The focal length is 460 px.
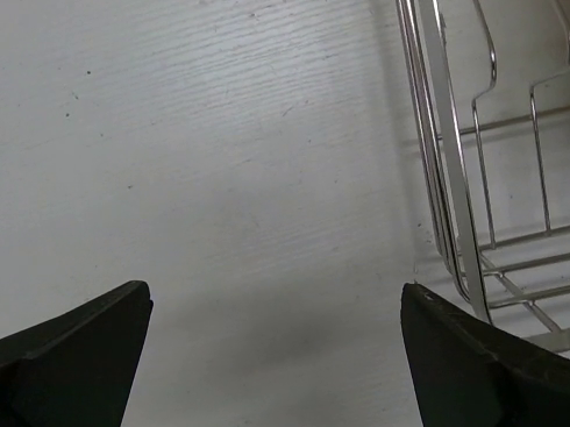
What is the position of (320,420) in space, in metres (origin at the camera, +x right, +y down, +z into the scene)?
(0.022, 0.130, 0.279)

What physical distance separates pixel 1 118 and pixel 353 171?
0.659ft

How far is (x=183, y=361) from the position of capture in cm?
27.4

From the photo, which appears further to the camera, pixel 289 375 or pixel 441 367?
pixel 289 375

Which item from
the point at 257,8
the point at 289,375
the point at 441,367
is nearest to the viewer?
the point at 441,367

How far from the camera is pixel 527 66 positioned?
25.4 centimetres

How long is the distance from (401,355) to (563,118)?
0.165 m

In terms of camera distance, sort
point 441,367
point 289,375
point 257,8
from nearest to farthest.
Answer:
point 441,367 < point 257,8 < point 289,375

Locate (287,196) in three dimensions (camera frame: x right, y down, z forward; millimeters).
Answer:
(2, -10, 263)

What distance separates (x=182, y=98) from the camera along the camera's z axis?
258mm

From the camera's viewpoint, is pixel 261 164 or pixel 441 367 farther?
pixel 261 164

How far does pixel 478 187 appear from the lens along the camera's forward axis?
262mm

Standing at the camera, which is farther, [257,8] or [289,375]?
[289,375]

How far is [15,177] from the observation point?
264 millimetres

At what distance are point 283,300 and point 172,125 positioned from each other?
4.69 inches

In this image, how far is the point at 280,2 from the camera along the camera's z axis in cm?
25.2

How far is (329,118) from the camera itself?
25.9 centimetres

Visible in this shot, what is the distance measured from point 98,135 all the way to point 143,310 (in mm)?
149

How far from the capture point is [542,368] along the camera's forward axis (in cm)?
7.7

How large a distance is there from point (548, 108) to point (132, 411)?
30.6 cm

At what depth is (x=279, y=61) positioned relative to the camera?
0.255 metres

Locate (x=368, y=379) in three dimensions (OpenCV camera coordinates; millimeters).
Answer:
(51, 103, 276)

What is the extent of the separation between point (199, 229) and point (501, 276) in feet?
0.589
